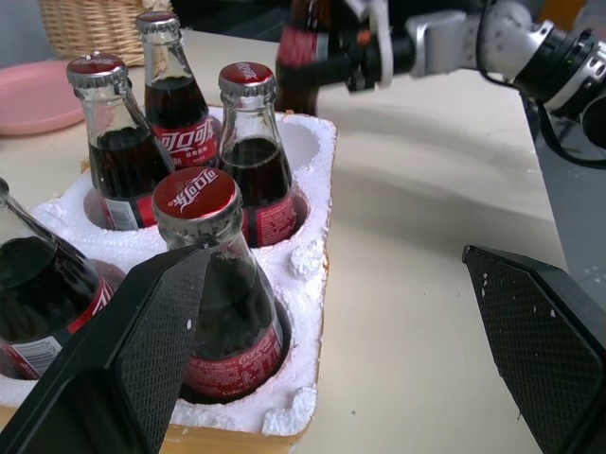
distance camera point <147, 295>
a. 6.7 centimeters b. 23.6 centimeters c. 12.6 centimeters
a. 6.7 centimeters
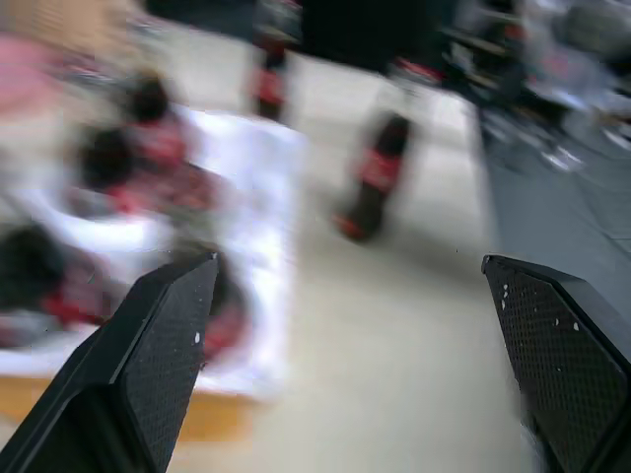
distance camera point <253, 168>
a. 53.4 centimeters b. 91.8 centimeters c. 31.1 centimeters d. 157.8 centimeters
c. 31.1 centimeters
